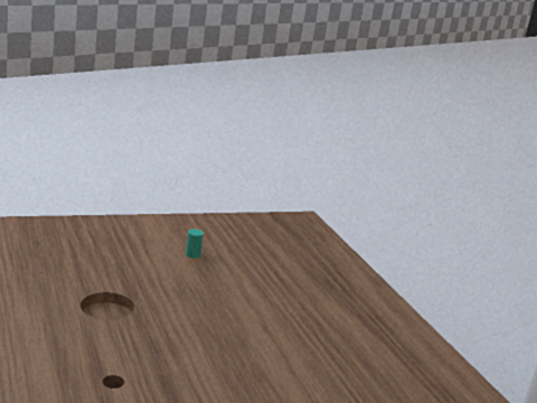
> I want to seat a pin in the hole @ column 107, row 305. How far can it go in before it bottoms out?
Approximately 0.005 metres.
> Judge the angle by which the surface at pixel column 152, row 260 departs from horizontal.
Approximately 0°.
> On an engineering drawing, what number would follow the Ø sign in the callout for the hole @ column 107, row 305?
Approximately 0.021 metres.
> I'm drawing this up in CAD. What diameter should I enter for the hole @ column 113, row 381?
Approximately 0.007 metres.
